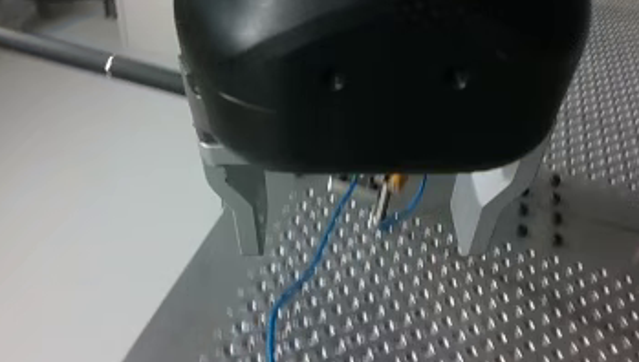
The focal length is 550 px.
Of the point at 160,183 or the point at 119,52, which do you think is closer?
the point at 160,183

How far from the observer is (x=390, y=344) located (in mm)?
390

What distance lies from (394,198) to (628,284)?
209 millimetres

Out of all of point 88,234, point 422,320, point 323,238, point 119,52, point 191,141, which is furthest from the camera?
point 119,52

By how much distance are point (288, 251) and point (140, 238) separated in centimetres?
101.5

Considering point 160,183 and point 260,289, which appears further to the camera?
point 160,183

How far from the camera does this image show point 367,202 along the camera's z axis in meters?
0.51

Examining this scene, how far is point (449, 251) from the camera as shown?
471 millimetres

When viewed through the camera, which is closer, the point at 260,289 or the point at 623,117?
the point at 260,289

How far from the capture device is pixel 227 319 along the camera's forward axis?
39.0 cm

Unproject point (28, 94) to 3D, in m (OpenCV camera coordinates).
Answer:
(-0.934, -0.278, 1.811)

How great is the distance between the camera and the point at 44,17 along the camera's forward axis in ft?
7.23

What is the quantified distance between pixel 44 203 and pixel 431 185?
121.3cm

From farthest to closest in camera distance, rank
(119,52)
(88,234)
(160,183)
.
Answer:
(119,52)
(160,183)
(88,234)

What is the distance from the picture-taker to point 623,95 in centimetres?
71.8

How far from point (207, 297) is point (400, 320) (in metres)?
0.14

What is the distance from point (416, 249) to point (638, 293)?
18.4 cm

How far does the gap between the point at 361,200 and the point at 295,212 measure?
6.4cm

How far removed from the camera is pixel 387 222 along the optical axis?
0.49 meters

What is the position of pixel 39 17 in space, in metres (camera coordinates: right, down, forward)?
(-1.083, -0.632, 2.197)

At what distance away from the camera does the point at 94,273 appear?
1.28m

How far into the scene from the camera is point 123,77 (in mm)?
720

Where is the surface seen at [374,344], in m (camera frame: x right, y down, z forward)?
(0.039, 0.116, 0.388)
